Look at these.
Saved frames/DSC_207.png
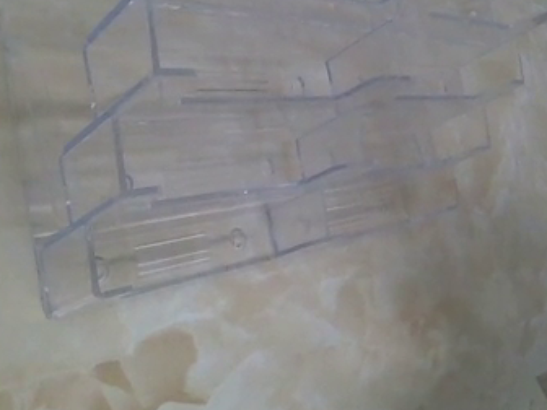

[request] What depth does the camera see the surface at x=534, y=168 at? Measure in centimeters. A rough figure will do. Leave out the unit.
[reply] 45
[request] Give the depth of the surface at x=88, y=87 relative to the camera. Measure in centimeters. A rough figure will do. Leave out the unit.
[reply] 21
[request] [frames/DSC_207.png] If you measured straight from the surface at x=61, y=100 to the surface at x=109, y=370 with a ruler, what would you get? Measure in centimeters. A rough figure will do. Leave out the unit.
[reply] 9
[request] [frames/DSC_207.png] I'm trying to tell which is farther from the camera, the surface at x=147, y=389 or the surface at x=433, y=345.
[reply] surface at x=433, y=345
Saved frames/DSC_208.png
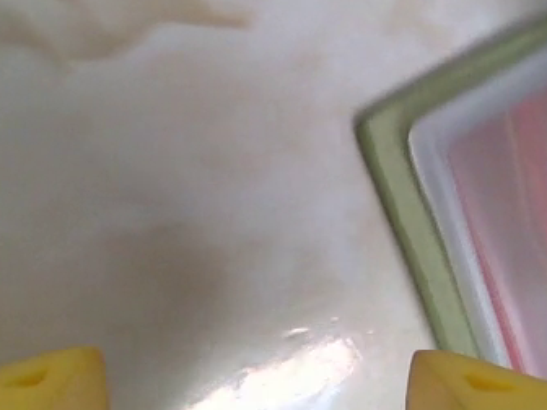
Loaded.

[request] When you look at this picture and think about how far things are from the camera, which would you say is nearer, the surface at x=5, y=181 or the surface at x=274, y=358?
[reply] surface at x=5, y=181
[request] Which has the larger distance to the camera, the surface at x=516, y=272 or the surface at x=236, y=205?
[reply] surface at x=516, y=272
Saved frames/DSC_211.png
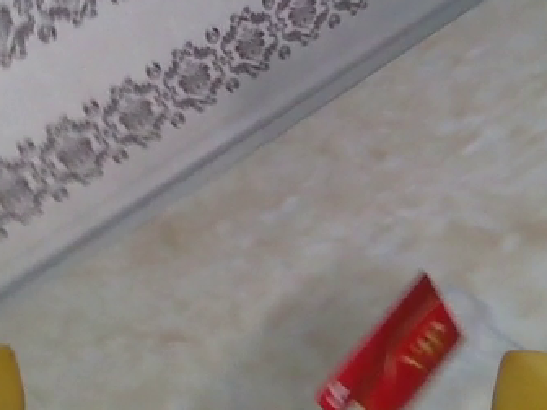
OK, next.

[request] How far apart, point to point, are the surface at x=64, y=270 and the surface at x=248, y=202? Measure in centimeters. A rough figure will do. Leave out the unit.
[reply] 17
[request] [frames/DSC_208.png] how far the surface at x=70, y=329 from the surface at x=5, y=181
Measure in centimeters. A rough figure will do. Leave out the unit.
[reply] 3
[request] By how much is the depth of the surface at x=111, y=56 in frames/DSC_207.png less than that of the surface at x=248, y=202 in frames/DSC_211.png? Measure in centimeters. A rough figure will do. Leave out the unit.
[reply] 32
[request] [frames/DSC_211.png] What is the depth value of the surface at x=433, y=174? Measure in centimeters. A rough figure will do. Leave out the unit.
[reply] 51
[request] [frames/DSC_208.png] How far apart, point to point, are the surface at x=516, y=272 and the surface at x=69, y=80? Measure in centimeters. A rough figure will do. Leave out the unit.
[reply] 11
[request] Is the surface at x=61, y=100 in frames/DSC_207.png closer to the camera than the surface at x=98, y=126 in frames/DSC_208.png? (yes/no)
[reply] no
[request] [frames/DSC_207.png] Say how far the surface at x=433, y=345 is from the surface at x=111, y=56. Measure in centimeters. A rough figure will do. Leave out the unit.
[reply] 22
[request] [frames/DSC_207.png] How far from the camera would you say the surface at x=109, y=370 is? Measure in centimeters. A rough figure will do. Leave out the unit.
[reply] 21
